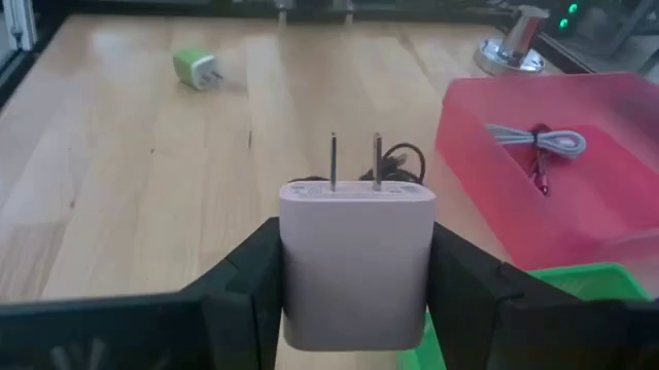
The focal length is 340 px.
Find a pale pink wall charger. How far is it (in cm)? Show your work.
Location: (355, 224)
Opposite edges: (283, 243), (429, 243)
Apparent size = 429 - 283 = 146 px
Actual size ≈ 3.9 cm
Distance = focal length × actual size / apparent size = 340 × 3.9 / 146 = 9.1 cm
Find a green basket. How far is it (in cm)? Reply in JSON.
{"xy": [598, 281], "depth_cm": 20.7}
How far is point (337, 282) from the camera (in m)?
0.088
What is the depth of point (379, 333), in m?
0.092
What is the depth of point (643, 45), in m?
2.854
